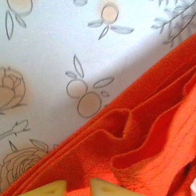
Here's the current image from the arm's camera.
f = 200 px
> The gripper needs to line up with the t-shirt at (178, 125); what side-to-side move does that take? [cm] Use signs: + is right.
4.4
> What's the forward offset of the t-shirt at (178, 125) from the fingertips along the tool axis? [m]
0.009
